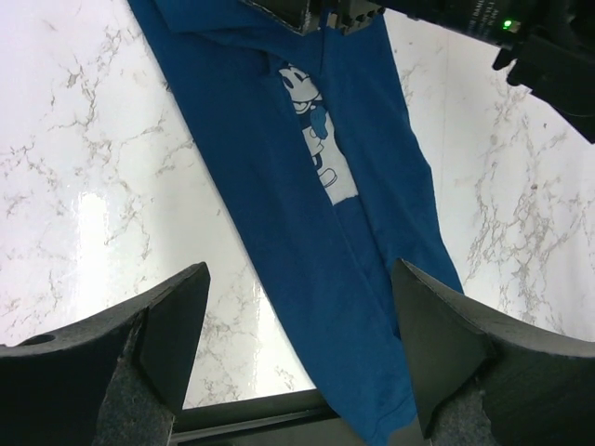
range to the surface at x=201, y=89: 306 millimeters
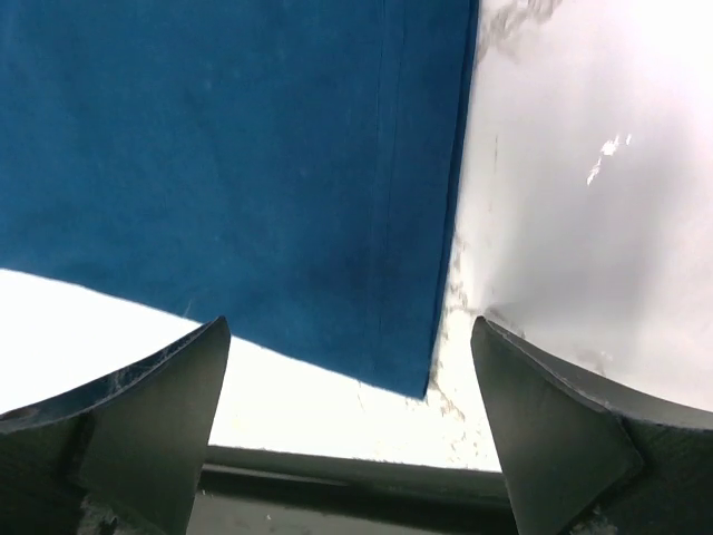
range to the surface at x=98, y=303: 229 millimeters
